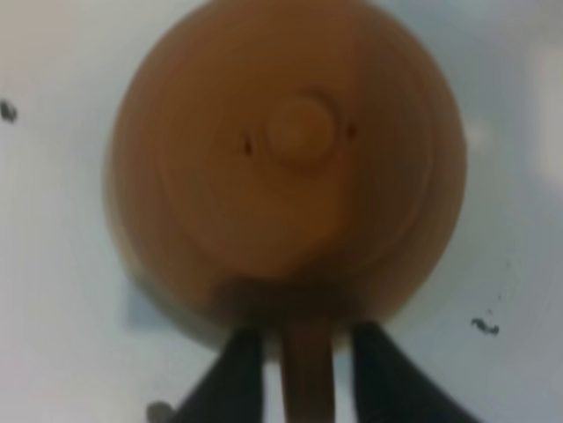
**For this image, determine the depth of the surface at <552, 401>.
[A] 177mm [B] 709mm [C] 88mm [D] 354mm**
[A]

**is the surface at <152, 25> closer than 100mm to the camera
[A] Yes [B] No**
[B]

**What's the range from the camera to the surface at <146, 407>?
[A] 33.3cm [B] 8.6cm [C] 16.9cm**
[C]

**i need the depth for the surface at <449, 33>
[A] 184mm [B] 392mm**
[A]

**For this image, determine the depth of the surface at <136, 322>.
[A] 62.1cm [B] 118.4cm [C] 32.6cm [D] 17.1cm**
[D]

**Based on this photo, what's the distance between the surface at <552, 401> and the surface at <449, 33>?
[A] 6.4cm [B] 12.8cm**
[B]

